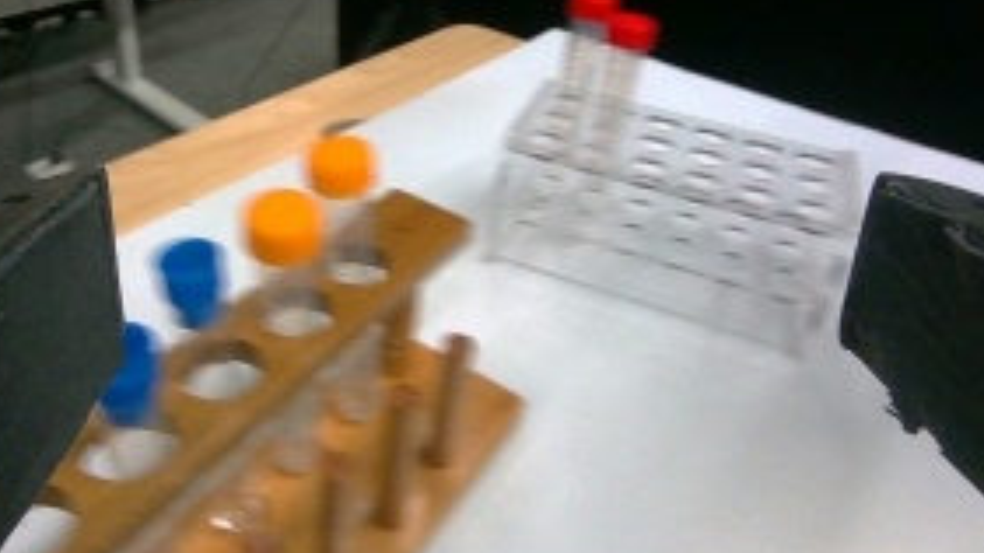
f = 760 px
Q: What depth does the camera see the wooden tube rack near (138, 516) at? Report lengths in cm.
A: 17.0 centimetres.
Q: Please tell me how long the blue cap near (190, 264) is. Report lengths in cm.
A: 2.2 centimetres.
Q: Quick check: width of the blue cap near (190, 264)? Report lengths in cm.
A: 1.3 centimetres.
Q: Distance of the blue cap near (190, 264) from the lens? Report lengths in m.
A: 0.187 metres.
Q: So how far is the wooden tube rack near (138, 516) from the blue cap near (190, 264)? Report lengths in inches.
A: 2.3 inches.
